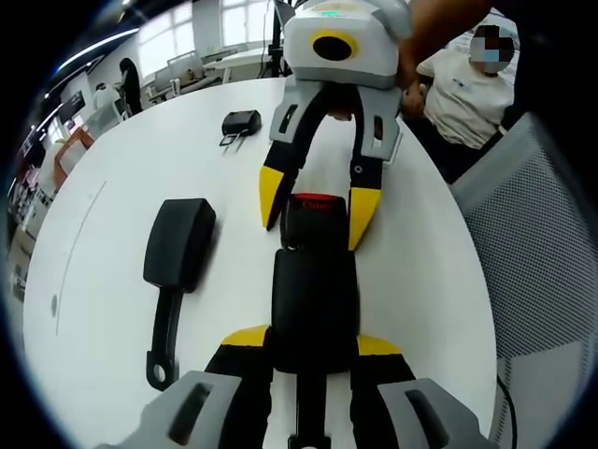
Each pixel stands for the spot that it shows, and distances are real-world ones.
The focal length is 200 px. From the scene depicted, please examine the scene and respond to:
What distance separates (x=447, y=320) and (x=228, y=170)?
0.260 meters

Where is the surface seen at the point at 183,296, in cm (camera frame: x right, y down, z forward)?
(-9.4, 4.2, 12.7)

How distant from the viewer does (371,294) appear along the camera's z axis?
13.7 centimetres

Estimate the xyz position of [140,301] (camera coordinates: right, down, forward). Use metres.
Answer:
(-0.142, 0.050, 0.120)

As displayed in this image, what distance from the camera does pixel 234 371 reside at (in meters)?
0.064

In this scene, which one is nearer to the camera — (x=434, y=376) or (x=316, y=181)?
(x=434, y=376)

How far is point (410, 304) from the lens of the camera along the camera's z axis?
133mm

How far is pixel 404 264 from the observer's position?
150 millimetres

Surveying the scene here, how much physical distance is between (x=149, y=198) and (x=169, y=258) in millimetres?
126

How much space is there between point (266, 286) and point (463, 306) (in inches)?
6.72

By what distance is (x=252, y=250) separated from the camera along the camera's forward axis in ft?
0.496

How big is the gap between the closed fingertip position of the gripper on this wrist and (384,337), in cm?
5.1

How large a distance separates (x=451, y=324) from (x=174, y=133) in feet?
1.555

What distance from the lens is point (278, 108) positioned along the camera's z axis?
0.140m

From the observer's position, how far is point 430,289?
13.9 cm

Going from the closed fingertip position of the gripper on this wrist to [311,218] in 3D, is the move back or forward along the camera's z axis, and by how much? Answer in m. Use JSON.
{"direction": "forward", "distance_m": 0.023}

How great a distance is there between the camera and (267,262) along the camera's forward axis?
147 millimetres

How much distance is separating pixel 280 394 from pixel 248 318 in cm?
5.6

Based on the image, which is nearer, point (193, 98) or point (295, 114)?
point (295, 114)

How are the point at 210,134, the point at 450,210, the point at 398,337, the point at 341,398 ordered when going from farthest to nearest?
the point at 210,134, the point at 450,210, the point at 398,337, the point at 341,398

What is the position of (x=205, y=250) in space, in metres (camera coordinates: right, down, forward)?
(-0.083, 0.006, 0.147)

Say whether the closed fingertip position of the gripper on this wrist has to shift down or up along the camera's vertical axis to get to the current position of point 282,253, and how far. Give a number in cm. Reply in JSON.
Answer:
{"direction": "up", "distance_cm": 5.2}

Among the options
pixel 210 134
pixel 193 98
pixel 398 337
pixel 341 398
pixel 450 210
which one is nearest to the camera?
pixel 341 398

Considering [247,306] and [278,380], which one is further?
[247,306]

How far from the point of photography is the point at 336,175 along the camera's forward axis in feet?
0.658

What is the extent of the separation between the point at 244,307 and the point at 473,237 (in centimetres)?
26.7

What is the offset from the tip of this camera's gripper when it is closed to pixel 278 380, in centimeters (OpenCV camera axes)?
(-2.1, 2.9, -1.2)
